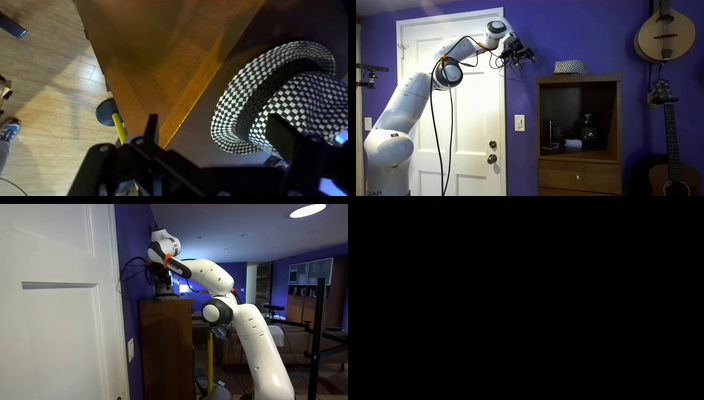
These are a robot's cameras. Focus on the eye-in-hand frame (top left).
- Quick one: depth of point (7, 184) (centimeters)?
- 198.3 centimeters.
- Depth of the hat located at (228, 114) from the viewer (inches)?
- 11.8 inches.
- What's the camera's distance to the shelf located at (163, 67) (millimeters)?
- 357 millimeters.
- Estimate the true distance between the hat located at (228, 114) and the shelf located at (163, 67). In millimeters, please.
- 140 millimeters.
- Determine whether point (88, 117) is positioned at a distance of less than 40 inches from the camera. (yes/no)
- No.
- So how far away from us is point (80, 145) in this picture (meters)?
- 2.161 meters.
